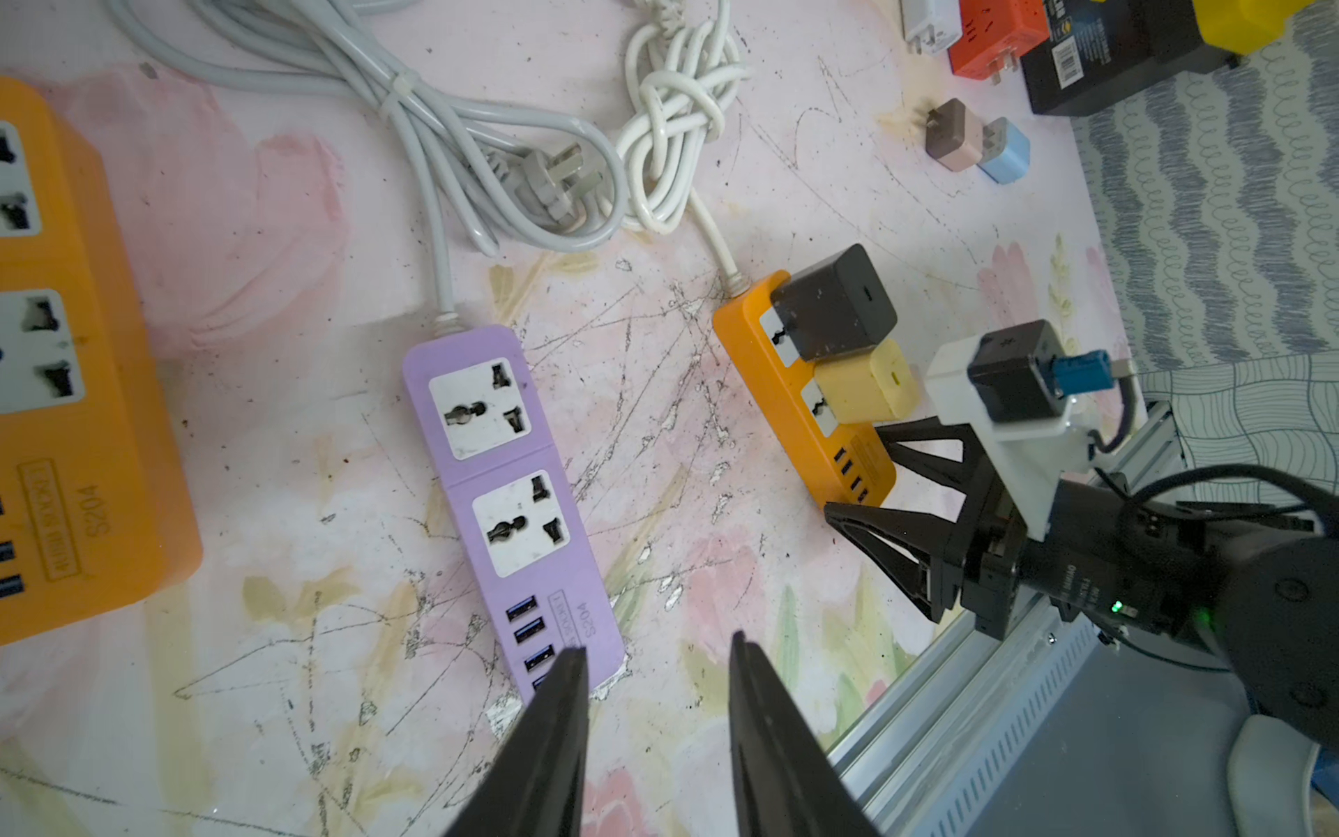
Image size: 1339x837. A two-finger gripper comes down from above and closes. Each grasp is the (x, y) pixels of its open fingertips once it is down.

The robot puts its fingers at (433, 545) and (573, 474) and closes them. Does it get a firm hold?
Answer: Yes

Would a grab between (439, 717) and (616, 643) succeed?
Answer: No

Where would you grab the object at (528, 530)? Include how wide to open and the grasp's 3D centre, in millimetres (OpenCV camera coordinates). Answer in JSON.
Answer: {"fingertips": [[430, 550], [580, 483]], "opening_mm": 72, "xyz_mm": [-70, 48, 223]}

